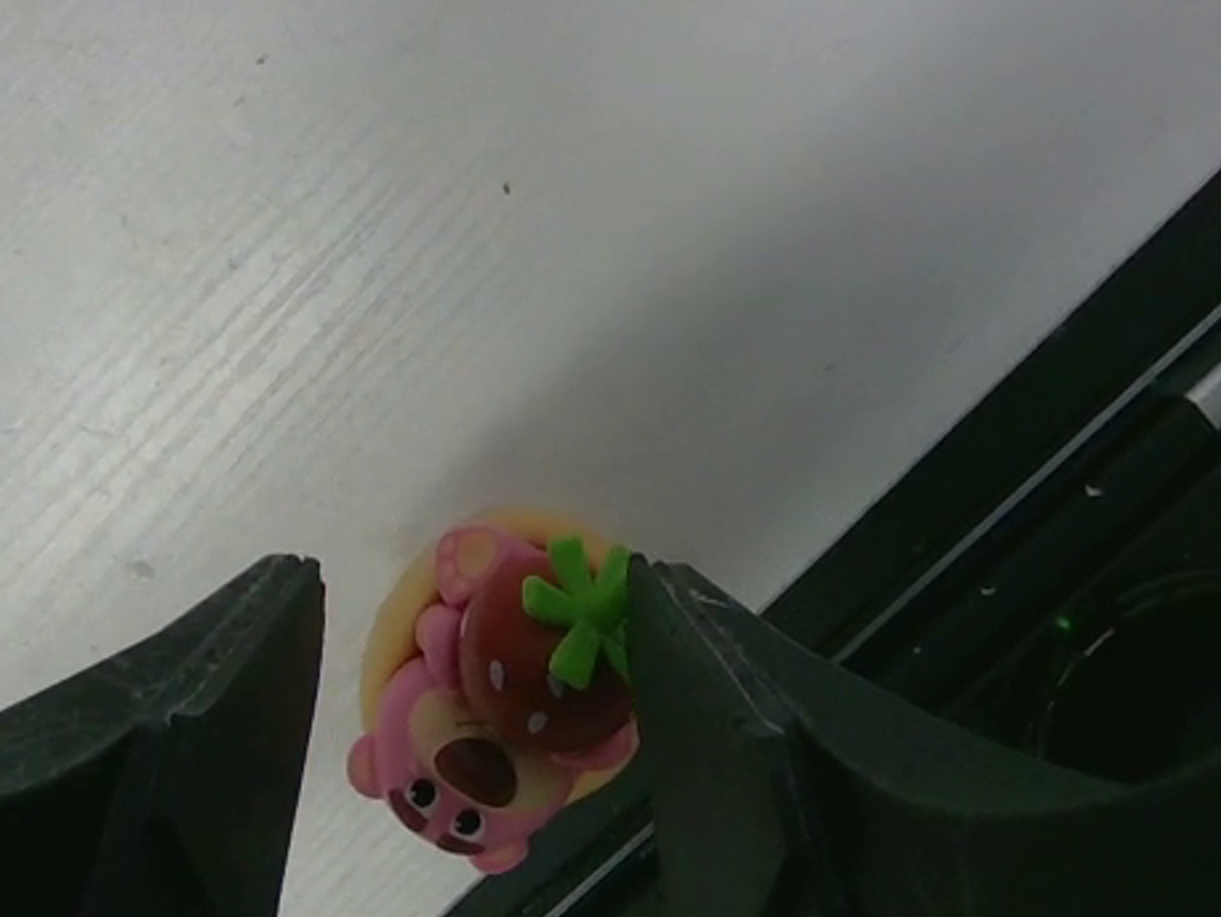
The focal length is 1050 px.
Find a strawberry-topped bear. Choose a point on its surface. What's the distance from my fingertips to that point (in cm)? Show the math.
Where the fingertips would meet: pixel (456, 531), depth ≈ 14.9 cm
Strawberry-topped bear: pixel (497, 710), depth ≈ 16.6 cm
Forward = object depth − fingertip depth = 16.6 − 14.9 = 1.7 cm
Right of the fingertips ≈ 0.6 cm
Down from the fingertips ≈ 3.1 cm
Straight-line distance = √(forward² + right² + down²) = √(1.7² + 0.6² + 3.1²) = 3.6 cm
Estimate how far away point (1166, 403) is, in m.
0.188
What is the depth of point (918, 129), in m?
0.188
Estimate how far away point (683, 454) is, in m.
0.194
